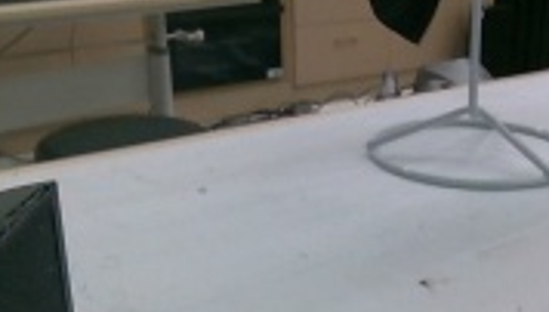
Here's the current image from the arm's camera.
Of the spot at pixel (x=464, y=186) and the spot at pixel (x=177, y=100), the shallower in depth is the spot at pixel (x=464, y=186).
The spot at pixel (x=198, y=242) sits 0.318m from the camera.
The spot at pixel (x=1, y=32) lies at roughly 2.437m from the camera.
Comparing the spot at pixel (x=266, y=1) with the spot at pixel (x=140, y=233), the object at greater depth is the spot at pixel (x=266, y=1).
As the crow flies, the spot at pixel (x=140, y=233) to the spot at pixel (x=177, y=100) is 2.586m.
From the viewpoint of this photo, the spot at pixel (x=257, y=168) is 0.417m away.
